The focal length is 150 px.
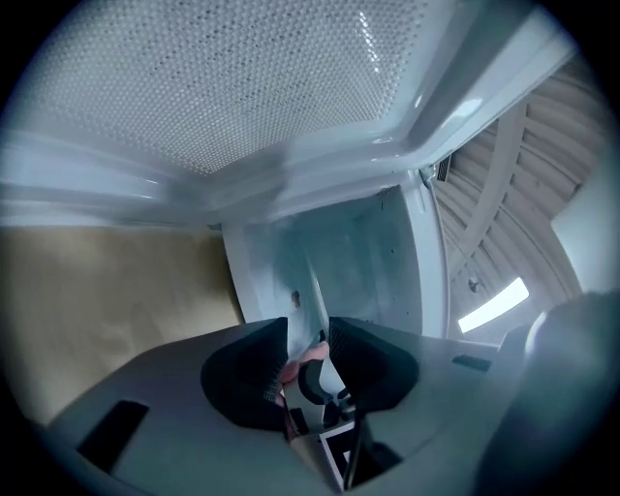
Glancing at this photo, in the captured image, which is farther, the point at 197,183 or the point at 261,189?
the point at 261,189

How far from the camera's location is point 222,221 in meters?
0.146

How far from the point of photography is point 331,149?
0.262 ft

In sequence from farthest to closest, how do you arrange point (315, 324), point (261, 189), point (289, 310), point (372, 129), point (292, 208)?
point (315, 324) → point (289, 310) → point (292, 208) → point (261, 189) → point (372, 129)

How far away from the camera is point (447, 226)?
2020 millimetres

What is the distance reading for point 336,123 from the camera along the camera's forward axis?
0.060m

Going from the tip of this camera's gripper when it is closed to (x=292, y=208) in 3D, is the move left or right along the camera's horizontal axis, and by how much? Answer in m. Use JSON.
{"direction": "left", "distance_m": 0.028}

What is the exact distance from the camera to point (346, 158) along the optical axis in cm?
8.9

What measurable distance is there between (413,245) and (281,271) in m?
0.206

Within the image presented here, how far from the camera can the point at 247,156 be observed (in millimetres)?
70

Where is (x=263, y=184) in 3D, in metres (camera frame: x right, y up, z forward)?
(-0.036, 0.047, 0.102)

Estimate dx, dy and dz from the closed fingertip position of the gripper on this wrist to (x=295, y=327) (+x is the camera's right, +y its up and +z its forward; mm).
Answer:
(-39, -101, 144)

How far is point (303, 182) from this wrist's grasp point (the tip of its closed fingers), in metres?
0.106

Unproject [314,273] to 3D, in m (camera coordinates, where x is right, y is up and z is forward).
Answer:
(0.006, -0.077, 0.407)

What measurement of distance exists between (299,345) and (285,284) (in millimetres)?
121

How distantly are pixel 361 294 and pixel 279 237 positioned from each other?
0.281 m

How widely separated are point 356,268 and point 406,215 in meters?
0.279

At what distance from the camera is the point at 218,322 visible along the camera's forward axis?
142mm

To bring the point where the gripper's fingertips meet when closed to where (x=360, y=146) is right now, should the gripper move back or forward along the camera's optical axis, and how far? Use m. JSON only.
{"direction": "back", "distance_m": 0.030}

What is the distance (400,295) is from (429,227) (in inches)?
7.09

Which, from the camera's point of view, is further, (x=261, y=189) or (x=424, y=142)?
(x=261, y=189)

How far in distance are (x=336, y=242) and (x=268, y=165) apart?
12.92 inches

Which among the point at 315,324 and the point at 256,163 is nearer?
the point at 256,163

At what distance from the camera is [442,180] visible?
161.9cm

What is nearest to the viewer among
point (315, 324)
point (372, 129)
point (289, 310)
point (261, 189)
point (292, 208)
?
point (372, 129)

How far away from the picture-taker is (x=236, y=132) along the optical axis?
2.05 inches

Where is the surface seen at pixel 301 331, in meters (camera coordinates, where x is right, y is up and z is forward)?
(-0.021, -0.173, 0.269)
